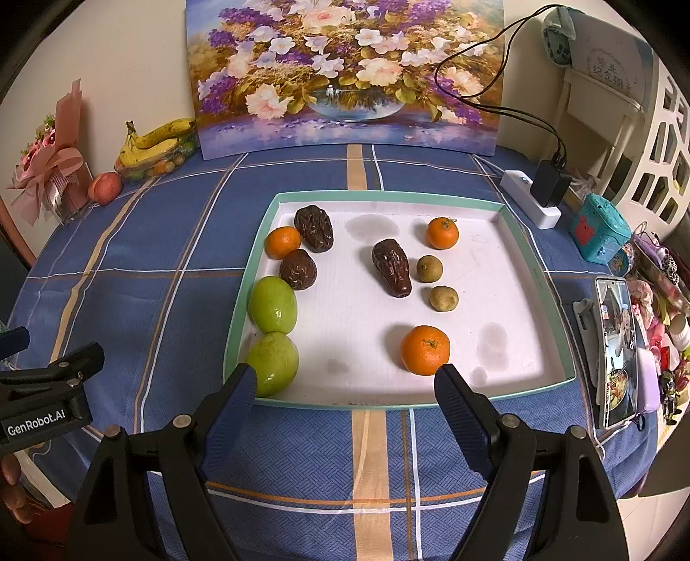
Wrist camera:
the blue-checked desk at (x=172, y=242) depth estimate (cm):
29.6
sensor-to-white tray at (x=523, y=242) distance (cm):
25.0
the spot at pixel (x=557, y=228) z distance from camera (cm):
30.5
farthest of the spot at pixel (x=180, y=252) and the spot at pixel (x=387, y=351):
spot at pixel (x=180, y=252)
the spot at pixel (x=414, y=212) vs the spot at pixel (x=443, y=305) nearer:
spot at pixel (x=443, y=305)
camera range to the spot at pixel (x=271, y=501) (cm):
14.1
